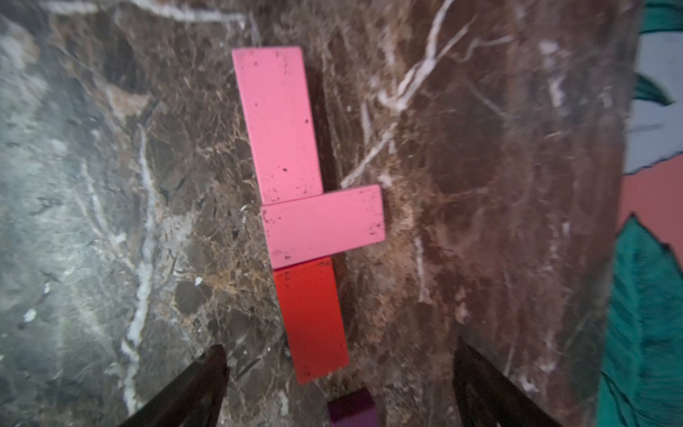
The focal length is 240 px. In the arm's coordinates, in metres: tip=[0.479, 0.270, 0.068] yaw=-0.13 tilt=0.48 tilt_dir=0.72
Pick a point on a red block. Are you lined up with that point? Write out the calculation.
Red block: at (312, 317)
Where the gripper would land: (319, 314)
Offset right in the image ≈ -0.004 m
Offset up in the image ≈ -0.002 m
Image right, in the arm's axes = (cos(yaw), sin(yaw)) = (cos(-0.13), sin(-0.13)) = (0.992, -0.130)
Image up, in the arm's axes = (-sin(yaw), cos(yaw)) = (0.130, 0.992)
Move = offset right × image right + offset up × image up = -0.004 × (0.992, -0.130) + (-0.002) × (0.130, 0.992) = (-0.004, -0.001) m
Goal = tip + move = (0.479, 0.270) + (-0.004, -0.001) = (0.475, 0.269) m
Length of the move = √((-0.004)² + (-0.001)²) = 0.004 m
Lined up (within 0.02 m)? 0.004 < 0.02, so yes
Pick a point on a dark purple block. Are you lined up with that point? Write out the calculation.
Dark purple block: at (353, 410)
Where the gripper would land: (319, 314)
Offset right in the image ≈ 0.022 m
Offset up in the image ≈ -0.063 m
Image right, in the arm's axes = (cos(yaw), sin(yaw)) = (cos(-0.13), sin(-0.13)) = (0.992, -0.130)
Image up, in the arm's axes = (-sin(yaw), cos(yaw)) = (0.130, 0.992)
Move = offset right × image right + offset up × image up = 0.022 × (0.992, -0.130) + (-0.063) × (0.130, 0.992) = (0.014, -0.065) m
Goal = tip + move = (0.479, 0.270) + (0.014, -0.065) = (0.493, 0.205) m
Length of the move = √(0.014² + (-0.065)²) = 0.066 m
Lined up (within 0.02 m)? 0.066 ≥ 0.02, so no
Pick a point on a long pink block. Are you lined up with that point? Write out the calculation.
Long pink block: at (278, 126)
Where the gripper would land: (319, 314)
Offset right in the image ≈ -0.019 m
Offset up in the image ≈ 0.087 m
Image right, in the arm's axes = (cos(yaw), sin(yaw)) = (cos(-0.13), sin(-0.13)) = (0.992, -0.130)
Image up, in the arm's axes = (-sin(yaw), cos(yaw)) = (0.130, 0.992)
Move = offset right × image right + offset up × image up = -0.019 × (0.992, -0.130) + 0.087 × (0.130, 0.992) = (-0.008, 0.089) m
Goal = tip + move = (0.479, 0.270) + (-0.008, 0.089) = (0.471, 0.359) m
Length of the move = √((-0.008)² + 0.089²) = 0.089 m
Lined up (within 0.02 m)? 0.089 ≥ 0.02, so no
